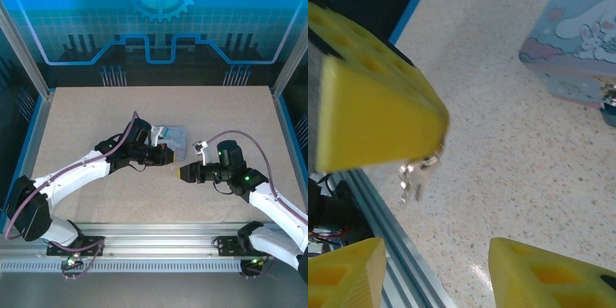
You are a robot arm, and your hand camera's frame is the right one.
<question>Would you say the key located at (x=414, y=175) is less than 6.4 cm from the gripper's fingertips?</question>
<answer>Yes</answer>
